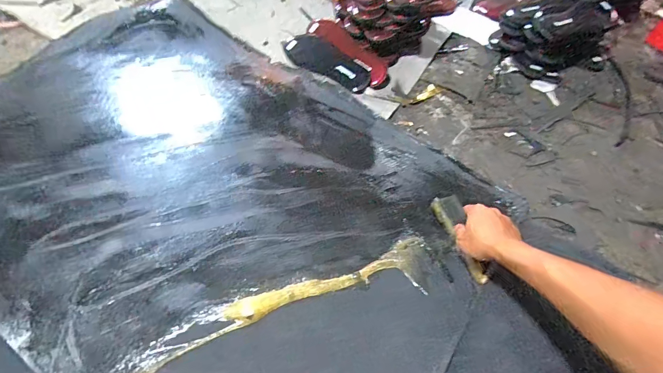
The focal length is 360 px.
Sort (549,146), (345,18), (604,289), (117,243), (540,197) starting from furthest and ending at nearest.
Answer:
(345,18) → (549,146) → (540,197) → (117,243) → (604,289)

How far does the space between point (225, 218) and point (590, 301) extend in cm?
51.9

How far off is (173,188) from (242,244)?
17.2cm

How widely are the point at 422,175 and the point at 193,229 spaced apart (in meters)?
0.43

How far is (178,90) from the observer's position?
2.544 feet

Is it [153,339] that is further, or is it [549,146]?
[549,146]

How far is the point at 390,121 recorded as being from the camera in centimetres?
76.5

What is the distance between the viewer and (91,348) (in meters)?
0.48

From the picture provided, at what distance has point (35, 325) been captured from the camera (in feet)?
1.61

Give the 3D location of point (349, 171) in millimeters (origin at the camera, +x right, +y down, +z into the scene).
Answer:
(35, -29, 696)

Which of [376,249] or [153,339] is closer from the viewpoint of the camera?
[153,339]

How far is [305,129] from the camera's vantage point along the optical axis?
2.449 ft

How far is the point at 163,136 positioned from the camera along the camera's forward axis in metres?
0.71

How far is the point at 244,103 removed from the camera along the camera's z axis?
77.0cm

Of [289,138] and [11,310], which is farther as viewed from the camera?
[289,138]

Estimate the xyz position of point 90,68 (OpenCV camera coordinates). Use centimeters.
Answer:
(-53.3, -26.0, 78.7)

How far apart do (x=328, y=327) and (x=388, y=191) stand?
0.27m

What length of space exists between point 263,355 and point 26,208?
0.47 m

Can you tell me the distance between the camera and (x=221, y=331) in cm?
51.2

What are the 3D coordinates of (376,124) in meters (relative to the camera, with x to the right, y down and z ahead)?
(0.095, -0.131, 0.753)

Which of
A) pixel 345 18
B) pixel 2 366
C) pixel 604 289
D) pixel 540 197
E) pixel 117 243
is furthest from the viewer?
pixel 345 18

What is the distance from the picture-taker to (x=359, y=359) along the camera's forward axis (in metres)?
0.50

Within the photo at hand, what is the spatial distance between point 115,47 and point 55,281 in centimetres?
56.3
